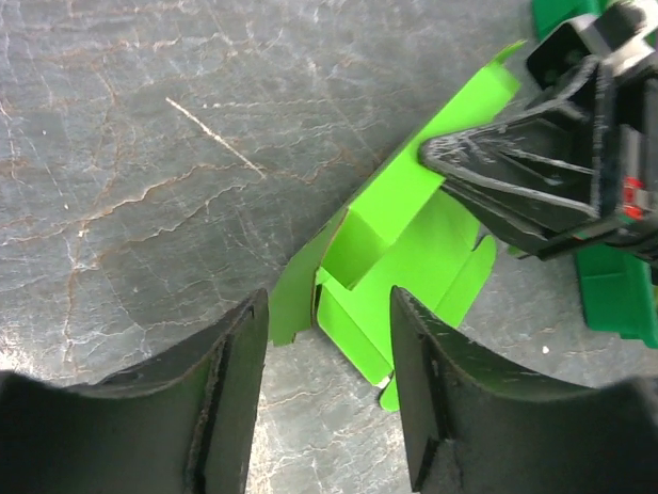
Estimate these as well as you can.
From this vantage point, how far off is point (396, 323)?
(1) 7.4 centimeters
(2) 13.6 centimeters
2
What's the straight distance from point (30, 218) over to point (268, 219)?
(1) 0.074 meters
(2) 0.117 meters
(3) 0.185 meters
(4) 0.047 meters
2
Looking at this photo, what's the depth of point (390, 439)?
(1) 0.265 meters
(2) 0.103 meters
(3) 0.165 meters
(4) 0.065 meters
1
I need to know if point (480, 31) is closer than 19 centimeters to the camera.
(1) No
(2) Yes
1
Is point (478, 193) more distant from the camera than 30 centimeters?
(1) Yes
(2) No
2
